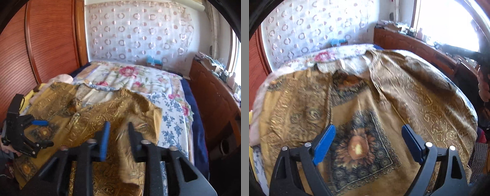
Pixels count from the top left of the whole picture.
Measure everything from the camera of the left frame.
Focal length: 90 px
Between the golden garment located at (93, 114) and the surface at (85, 98), the lens is nearest to the golden garment located at (93, 114).
Between the surface at (71, 86) and the bed located at (173, 108), the one lying at greater depth is the surface at (71, 86).
The distance from the bed located at (173, 108) to the golden garment located at (93, 114) is 0.27 m.
